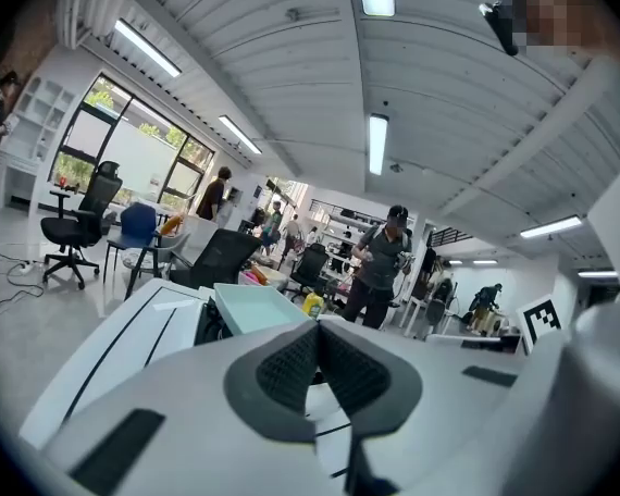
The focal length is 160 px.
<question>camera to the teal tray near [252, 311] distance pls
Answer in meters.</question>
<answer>0.33</answer>
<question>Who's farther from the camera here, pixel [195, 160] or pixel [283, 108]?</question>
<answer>pixel [195, 160]</answer>
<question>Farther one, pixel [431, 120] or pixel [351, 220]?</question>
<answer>pixel [351, 220]</answer>
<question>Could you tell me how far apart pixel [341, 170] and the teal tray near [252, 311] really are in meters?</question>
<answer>3.60</answer>
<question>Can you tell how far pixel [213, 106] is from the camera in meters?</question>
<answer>2.23</answer>
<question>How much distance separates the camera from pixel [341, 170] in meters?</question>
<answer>3.32</answer>
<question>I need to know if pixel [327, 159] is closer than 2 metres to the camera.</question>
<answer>no</answer>
